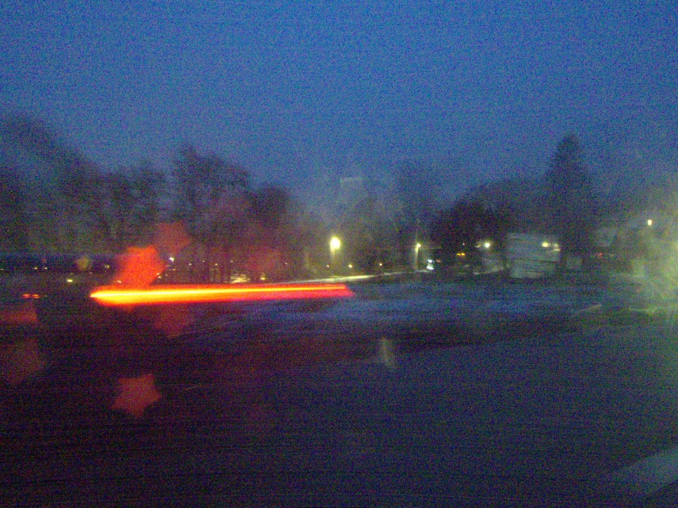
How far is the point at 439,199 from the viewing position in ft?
143

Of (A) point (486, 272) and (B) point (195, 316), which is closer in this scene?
(B) point (195, 316)

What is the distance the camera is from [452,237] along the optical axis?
47.6m

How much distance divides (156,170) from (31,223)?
19.0m

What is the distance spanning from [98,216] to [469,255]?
50092 mm

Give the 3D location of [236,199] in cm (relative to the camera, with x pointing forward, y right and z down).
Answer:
(5752, -1420, -725)

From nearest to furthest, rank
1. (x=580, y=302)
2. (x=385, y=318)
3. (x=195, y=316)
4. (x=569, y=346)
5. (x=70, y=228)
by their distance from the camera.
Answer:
(x=195, y=316)
(x=385, y=318)
(x=569, y=346)
(x=580, y=302)
(x=70, y=228)

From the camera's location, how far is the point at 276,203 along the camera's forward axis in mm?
69035

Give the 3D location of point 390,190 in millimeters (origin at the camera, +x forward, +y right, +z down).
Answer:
(42477, 5173, -6206)

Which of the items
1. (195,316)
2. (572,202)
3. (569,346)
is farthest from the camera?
(572,202)

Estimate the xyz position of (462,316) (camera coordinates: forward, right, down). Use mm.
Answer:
(8627, 2538, 1246)

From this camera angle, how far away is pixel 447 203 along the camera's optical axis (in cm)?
4617

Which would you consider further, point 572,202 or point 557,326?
point 572,202

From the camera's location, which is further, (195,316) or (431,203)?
(431,203)

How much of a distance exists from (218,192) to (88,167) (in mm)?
16599

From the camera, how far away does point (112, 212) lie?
197ft

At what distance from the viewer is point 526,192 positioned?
167ft

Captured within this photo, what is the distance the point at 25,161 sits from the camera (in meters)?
44.0

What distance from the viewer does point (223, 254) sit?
2761 millimetres

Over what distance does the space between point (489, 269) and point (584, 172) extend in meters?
27.5

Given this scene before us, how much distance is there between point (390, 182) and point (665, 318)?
3386 cm

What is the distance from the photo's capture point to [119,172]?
52322mm

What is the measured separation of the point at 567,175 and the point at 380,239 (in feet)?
129
